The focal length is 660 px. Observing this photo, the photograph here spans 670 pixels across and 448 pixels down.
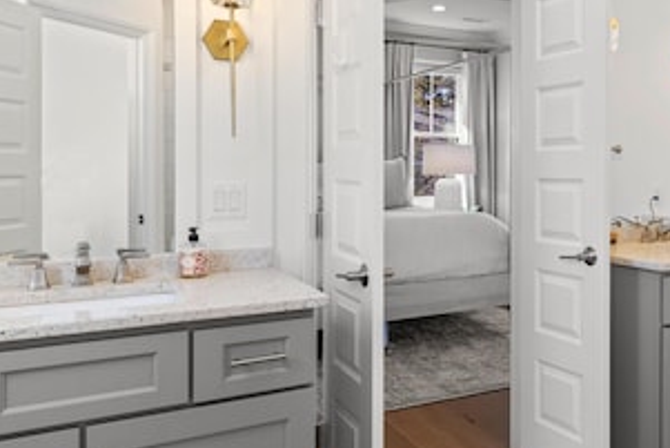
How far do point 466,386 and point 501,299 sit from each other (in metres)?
1.15

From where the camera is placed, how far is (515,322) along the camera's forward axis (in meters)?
2.93

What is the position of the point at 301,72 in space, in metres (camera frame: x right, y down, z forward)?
(-0.11, -0.56, 2.44)

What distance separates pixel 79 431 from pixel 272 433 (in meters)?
0.47

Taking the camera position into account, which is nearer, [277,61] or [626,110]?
[277,61]

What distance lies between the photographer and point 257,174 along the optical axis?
243 centimetres

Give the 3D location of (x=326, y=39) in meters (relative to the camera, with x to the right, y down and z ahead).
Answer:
(-0.02, -0.66, 2.36)

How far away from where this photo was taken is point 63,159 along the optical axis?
7.44 ft

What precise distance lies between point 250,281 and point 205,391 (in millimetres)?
449

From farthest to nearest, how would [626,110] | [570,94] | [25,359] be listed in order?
[626,110] → [570,94] → [25,359]

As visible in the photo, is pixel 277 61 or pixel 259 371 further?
pixel 277 61

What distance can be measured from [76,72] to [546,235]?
5.96 feet

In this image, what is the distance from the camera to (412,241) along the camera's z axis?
4.61 meters

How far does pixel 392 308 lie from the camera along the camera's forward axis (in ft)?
15.1

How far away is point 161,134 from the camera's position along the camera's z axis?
2.34 m

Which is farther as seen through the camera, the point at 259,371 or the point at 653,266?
the point at 653,266

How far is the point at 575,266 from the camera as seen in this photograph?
2480 millimetres

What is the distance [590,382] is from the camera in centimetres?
245

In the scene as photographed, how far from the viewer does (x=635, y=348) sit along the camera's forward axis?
8.30ft

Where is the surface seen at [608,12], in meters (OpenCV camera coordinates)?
(1.00, -0.77, 2.24)

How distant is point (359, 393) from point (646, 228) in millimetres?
1783

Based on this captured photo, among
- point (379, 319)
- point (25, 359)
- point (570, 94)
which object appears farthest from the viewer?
point (570, 94)

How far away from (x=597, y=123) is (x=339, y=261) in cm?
107
